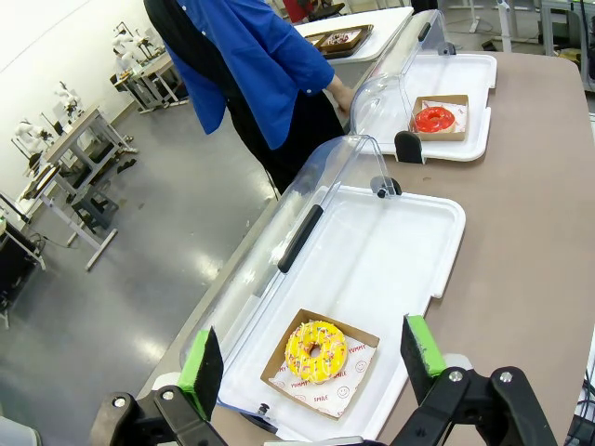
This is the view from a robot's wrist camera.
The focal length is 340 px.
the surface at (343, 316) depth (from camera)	516 millimeters
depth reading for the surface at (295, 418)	435 millimeters
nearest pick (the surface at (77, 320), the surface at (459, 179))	the surface at (459, 179)
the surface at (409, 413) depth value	389 millimeters
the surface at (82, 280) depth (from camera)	2681 millimeters
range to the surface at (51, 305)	2653 millimeters
